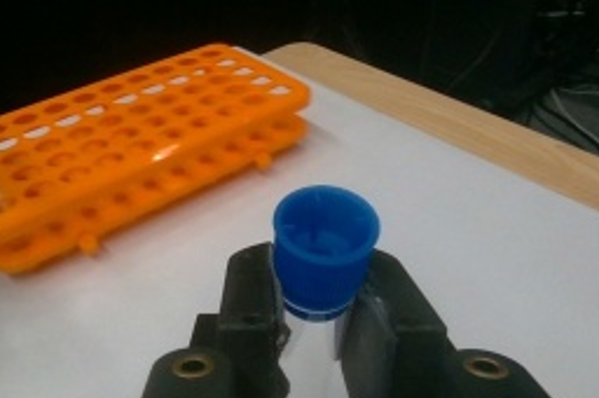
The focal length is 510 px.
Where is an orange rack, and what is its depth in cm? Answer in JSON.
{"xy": [106, 151], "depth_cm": 31.8}
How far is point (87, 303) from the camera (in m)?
0.293
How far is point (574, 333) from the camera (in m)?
0.259
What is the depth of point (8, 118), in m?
0.354
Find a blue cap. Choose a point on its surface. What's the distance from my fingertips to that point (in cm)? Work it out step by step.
Where the fingertips would meet: at (298, 291), depth ~ 11.2 cm
Blue cap: at (326, 223), depth ~ 7.3 cm
Forward = object depth - fingertip depth = 7.3 - 11.2 = -3.9 cm
Right of the fingertips ~ 0.1 cm
Down from the fingertips ~ -1.2 cm
Distance = sqrt(forward**2 + right**2 + down**2) = sqrt((-3.9)**2 + 0.1**2 + (-1.2)**2) = 4.1 cm
